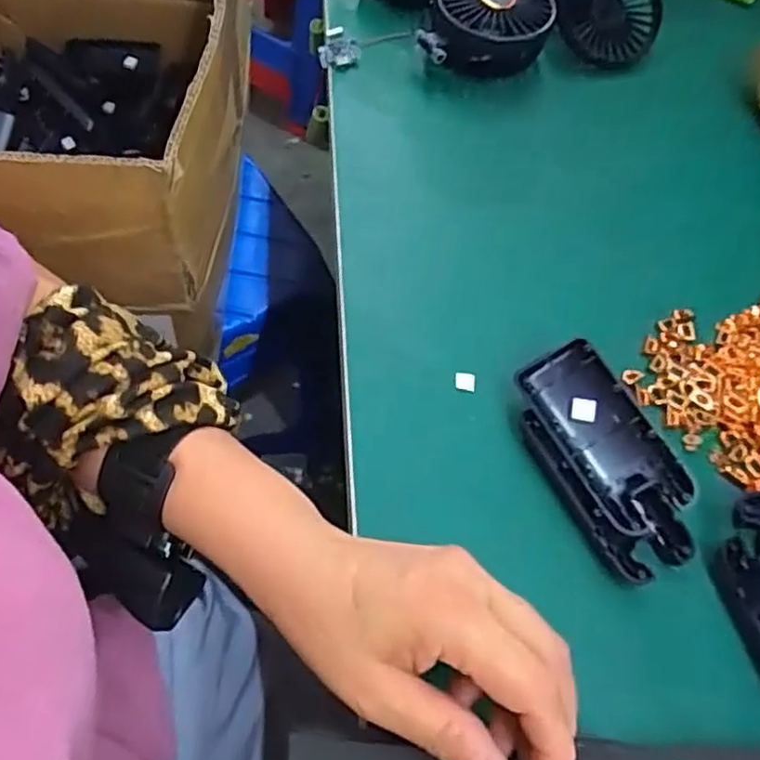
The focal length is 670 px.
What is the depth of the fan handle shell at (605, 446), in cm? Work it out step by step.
Opposite edges: (541, 356), (676, 566)
Actual size ~ 12.4 cm
Apparent size = sqrt((676 - 541)**2 + (566 - 356)**2) = 250 px
Distance = focal length * actual size / apparent size = 670 * 12.4 / 250 = 33.2 cm
